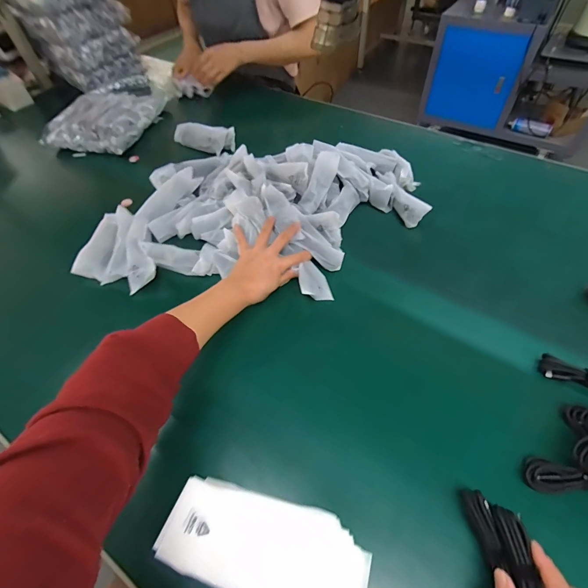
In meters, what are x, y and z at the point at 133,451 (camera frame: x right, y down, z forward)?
(-0.128, 0.125, 0.264)

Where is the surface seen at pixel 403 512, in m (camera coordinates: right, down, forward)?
(0.131, 0.261, 0.396)

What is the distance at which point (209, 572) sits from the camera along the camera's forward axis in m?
0.338

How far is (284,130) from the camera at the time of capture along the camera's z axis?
51.87 inches

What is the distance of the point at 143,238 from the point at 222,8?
29.37 inches

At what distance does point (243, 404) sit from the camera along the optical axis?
472 mm

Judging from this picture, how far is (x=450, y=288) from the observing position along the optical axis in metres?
0.592

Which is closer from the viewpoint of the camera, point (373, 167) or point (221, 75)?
point (373, 167)

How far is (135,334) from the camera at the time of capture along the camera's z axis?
1.109ft

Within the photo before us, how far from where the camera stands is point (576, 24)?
1.604 metres

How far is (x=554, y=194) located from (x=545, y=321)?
1.265ft

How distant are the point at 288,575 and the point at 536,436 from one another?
13.13 inches

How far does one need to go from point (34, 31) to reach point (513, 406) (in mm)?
1500

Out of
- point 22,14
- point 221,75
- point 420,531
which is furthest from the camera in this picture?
point 22,14

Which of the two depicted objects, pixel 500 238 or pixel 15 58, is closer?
pixel 500 238

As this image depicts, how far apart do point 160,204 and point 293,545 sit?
1.994ft

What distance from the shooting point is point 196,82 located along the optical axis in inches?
37.54

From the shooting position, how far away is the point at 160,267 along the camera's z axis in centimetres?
57.5

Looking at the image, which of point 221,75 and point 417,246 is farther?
point 221,75

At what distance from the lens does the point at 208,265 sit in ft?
1.893

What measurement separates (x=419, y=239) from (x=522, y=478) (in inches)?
16.00

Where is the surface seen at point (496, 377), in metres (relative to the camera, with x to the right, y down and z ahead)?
(0.271, 0.112, 0.445)

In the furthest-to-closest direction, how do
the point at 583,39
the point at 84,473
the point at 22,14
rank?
the point at 583,39, the point at 22,14, the point at 84,473
